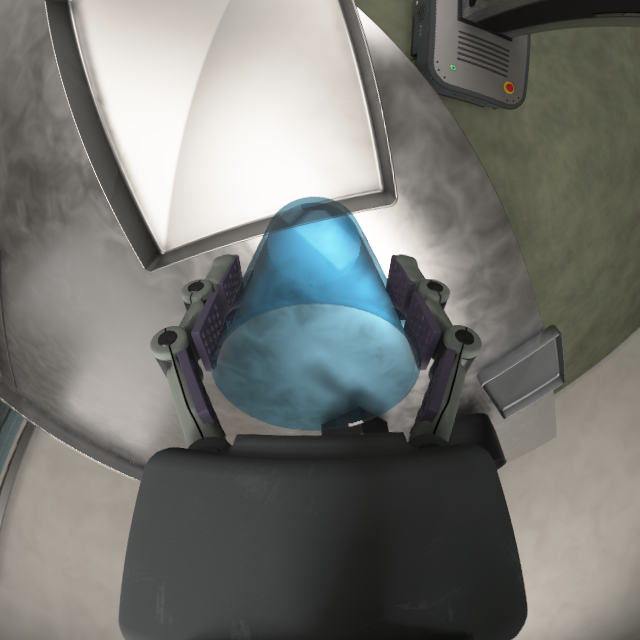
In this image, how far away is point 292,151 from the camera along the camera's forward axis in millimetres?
274

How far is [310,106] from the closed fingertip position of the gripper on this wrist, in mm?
233

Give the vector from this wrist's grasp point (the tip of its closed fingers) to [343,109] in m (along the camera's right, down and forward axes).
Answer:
(0.028, -0.208, 0.104)

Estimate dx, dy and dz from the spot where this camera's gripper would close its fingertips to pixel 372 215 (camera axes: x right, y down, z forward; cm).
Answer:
(6.8, -11.2, 19.2)

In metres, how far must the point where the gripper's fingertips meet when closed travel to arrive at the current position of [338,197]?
0.217

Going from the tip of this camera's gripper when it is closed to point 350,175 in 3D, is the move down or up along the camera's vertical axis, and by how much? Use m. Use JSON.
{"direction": "up", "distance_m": 0.148}

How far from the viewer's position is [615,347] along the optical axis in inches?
78.29

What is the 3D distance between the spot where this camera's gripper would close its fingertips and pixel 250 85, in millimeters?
255

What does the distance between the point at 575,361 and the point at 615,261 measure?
4.056 feet

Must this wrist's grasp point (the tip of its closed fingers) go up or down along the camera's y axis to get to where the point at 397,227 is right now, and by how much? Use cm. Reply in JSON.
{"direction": "up", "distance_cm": 10.1}

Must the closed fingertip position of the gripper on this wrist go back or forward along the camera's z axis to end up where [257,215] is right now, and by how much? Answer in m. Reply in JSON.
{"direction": "forward", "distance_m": 0.185}

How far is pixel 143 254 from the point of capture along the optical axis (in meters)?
0.310

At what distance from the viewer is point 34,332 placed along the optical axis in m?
0.444

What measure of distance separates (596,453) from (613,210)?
2.435 meters

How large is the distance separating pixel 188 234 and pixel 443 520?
0.386 metres

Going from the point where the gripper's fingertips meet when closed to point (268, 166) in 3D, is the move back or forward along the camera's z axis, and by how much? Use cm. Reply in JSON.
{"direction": "forward", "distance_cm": 14.6}

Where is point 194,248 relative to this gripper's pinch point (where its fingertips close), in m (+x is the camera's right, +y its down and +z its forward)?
(-0.157, -0.072, 0.185)

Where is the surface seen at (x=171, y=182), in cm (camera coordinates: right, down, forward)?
(-18.3, -17.0, 28.5)

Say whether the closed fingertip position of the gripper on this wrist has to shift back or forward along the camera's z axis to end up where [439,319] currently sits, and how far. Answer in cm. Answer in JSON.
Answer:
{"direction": "back", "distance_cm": 3.6}

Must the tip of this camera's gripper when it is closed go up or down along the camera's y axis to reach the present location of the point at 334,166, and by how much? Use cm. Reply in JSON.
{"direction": "up", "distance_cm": 15.6}
